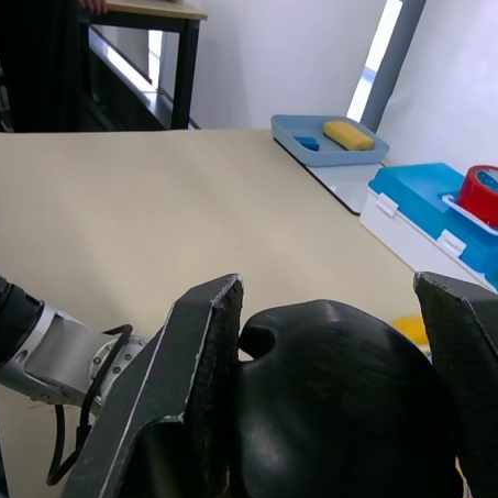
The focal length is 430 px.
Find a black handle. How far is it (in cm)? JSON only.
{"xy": [338, 407], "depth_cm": 6.9}
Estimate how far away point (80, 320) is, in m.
0.449
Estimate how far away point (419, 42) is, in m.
1.043
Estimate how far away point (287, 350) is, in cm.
7.6
